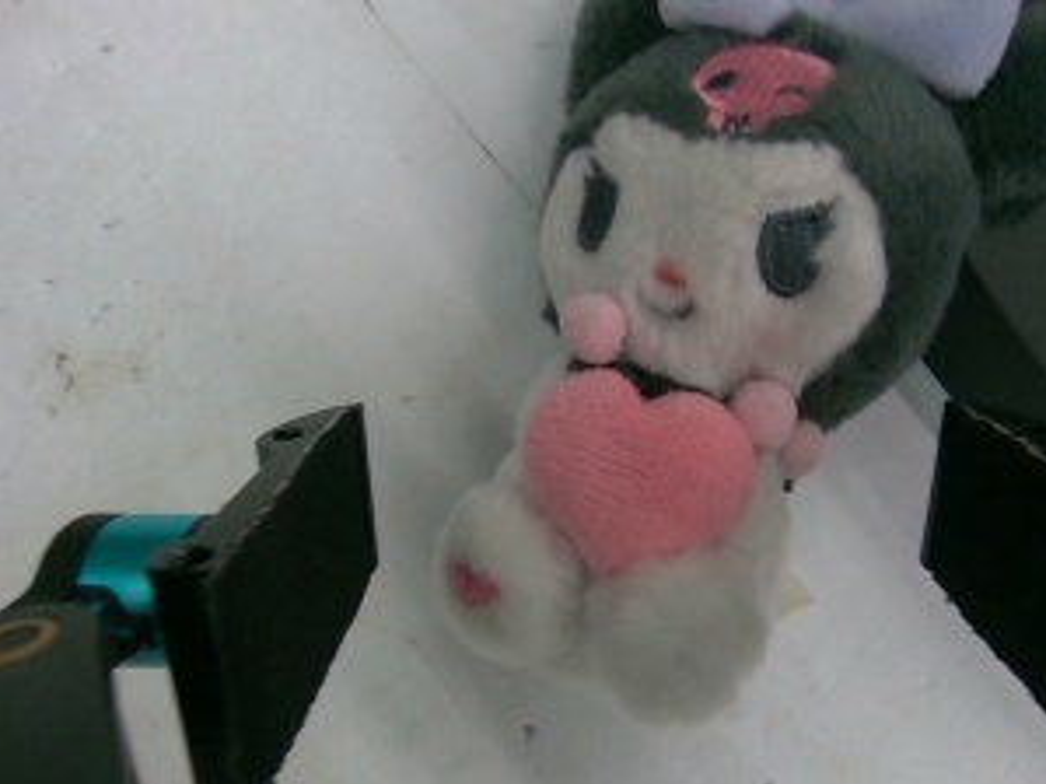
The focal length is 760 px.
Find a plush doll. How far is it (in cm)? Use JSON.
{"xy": [802, 134], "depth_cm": 9.4}
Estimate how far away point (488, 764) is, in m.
0.139
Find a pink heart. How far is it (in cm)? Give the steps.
Location: (638, 463)
Endpoints: (569, 379), (703, 542)
Size in the image = √((703 − 569)² + (542 − 379)²) = 211 px
Actual size ≈ 2.6 cm
Distance = focal length × actual size / size in the image = 760 × 2.6 / 211 = 9.4 cm
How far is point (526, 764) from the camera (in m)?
0.139
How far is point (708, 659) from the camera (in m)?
0.092
